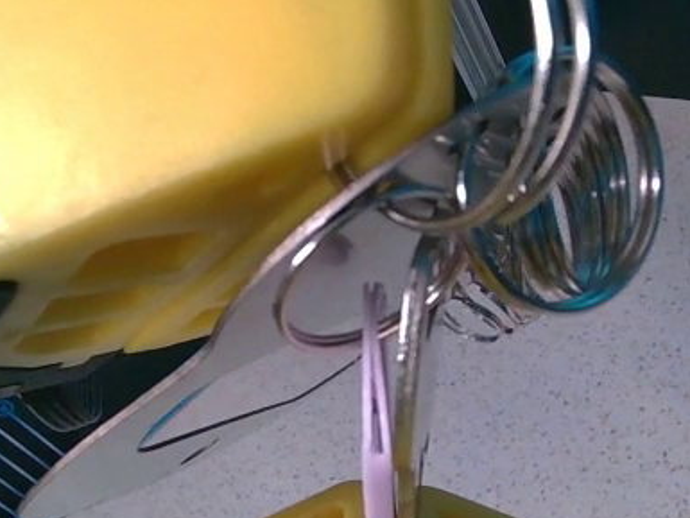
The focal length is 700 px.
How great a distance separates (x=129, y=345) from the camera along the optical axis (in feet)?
0.26

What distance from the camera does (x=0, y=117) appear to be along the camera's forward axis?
4.7 centimetres

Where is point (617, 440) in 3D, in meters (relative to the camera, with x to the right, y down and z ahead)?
(0.169, 0.112, 0.424)

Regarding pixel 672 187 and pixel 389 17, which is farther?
pixel 672 187

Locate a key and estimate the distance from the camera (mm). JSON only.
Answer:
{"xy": [382, 443], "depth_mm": 75}

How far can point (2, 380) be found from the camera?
0.08 metres

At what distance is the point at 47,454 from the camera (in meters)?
0.73

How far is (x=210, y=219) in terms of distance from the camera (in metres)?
0.05

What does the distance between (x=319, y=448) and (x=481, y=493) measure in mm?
151

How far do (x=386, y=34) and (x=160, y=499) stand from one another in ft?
2.07

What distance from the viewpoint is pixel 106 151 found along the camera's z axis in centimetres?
4.7

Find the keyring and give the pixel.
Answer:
[534, 149]

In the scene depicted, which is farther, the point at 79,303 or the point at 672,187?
the point at 672,187

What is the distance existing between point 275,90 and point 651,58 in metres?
0.68

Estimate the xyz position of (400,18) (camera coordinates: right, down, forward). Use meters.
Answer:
(0.004, -0.016, 0.045)

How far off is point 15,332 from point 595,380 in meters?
0.45

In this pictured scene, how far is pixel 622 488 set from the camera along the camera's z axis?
400 mm

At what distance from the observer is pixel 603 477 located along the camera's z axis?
0.41 meters

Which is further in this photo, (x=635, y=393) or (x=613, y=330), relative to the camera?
(x=613, y=330)
